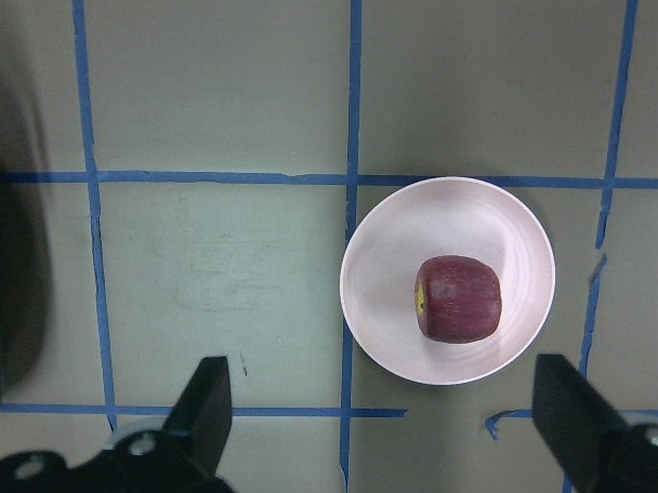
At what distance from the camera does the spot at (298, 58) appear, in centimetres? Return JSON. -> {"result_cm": 44.5}
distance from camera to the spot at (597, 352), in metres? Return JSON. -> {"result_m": 0.500}
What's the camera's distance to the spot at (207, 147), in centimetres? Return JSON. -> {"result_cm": 46.3}
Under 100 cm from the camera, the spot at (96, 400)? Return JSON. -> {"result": true}
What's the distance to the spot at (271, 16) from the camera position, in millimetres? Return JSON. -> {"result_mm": 438}
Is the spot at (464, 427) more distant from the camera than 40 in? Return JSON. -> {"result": false}
